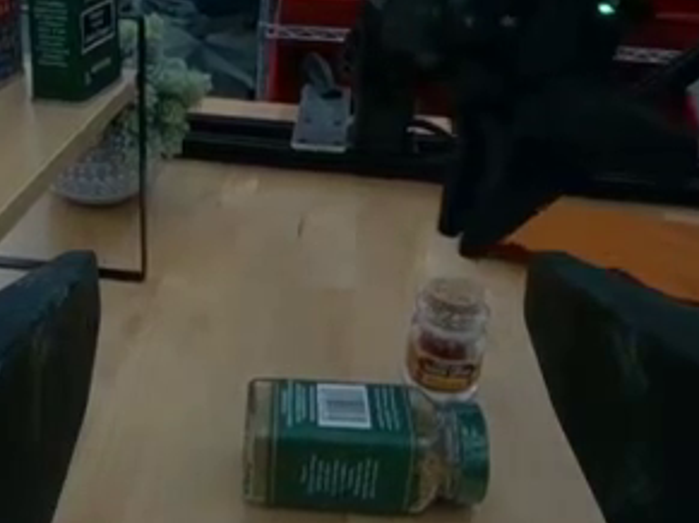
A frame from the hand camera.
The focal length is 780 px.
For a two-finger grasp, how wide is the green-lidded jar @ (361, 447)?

2.1 inches

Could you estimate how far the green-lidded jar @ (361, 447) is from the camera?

13.1 inches

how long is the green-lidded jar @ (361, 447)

4.2 inches

